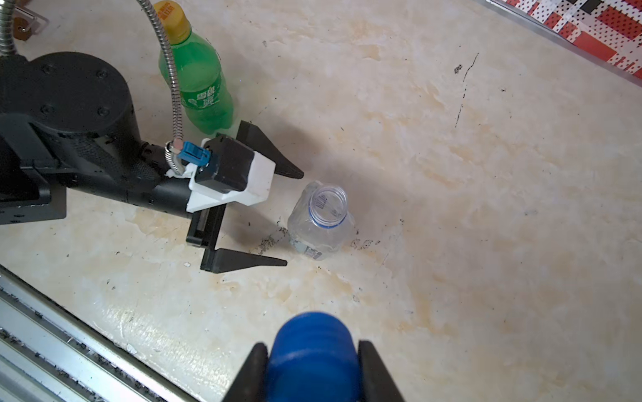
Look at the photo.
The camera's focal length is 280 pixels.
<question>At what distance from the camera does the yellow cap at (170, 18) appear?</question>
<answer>~0.248m</answer>
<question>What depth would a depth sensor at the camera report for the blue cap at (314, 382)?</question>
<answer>~0.082m</answer>
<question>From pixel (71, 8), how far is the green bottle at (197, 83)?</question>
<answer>~0.327m</answer>
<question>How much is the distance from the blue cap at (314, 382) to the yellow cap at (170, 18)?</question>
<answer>~0.293m</answer>
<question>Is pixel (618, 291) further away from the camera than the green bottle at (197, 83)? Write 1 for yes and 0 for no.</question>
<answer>1</answer>
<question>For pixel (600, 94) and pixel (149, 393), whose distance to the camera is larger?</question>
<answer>pixel (600, 94)</answer>
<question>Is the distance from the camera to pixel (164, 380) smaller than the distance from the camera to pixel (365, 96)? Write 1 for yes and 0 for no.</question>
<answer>1</answer>
